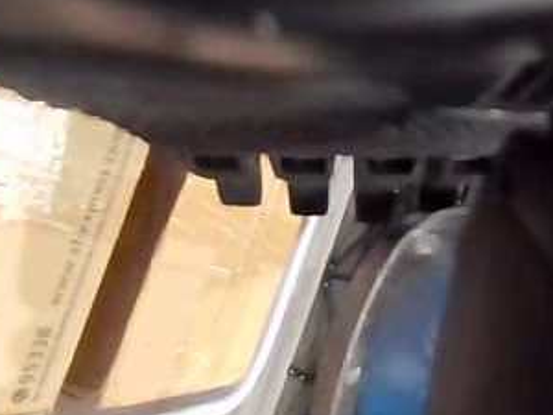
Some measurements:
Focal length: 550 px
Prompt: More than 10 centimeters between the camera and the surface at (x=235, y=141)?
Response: Nope

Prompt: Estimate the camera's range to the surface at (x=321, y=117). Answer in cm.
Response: 6.4 centimeters

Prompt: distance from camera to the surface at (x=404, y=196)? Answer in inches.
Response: 4.5 inches

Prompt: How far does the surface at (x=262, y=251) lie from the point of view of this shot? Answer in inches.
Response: 19.2 inches

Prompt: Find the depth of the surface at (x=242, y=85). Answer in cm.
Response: 5.7 centimeters

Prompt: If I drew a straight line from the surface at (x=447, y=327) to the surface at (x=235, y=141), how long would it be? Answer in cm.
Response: 4.0 centimeters

